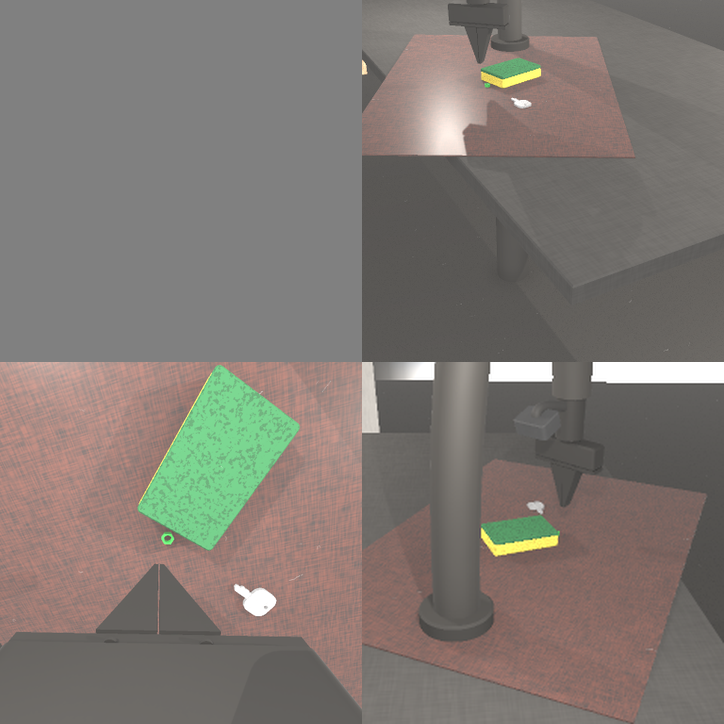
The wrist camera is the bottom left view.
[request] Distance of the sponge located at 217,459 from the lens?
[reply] 15.3 centimeters
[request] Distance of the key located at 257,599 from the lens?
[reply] 22.4 centimeters
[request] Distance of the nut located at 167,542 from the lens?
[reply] 19.3 centimeters
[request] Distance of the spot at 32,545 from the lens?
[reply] 18.4 centimeters
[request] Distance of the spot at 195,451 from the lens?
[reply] 15.0 centimeters
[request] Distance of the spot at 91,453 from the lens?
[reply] 16.4 centimeters
